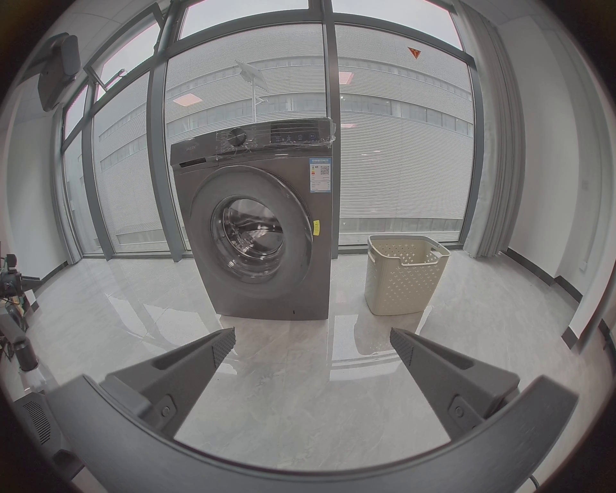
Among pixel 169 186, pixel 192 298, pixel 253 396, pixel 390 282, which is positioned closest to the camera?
pixel 253 396

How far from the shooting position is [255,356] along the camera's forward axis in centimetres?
60.4

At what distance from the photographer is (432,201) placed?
49.92 inches

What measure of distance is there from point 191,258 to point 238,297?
3.563ft

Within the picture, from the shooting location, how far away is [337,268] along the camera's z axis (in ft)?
3.962

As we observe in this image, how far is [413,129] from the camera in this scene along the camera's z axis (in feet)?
3.294

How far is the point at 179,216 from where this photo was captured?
133.8 centimetres

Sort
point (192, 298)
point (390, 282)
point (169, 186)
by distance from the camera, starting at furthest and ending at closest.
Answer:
point (169, 186) → point (192, 298) → point (390, 282)

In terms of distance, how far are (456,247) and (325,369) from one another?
179.1 cm

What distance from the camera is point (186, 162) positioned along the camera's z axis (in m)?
0.475

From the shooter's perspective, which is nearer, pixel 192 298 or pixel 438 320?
pixel 438 320

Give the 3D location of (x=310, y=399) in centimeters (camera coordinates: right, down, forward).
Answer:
(0.7, 52.3, 44.5)

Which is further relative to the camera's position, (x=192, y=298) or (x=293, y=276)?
(x=192, y=298)

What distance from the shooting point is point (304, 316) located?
2.496 ft

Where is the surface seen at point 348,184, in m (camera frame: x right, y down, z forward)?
(0.298, -0.466, 1.193)

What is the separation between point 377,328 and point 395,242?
18.12 inches

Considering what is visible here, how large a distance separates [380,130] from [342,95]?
0.371 metres

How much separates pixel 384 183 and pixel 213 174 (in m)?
1.180

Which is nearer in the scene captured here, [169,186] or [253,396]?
[253,396]

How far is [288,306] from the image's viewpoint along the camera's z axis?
73.3 cm

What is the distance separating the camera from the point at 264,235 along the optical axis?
66.1 centimetres

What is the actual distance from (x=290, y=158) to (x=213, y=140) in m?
0.273

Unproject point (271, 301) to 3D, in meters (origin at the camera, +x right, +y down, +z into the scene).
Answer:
(-0.164, 0.249, 0.724)
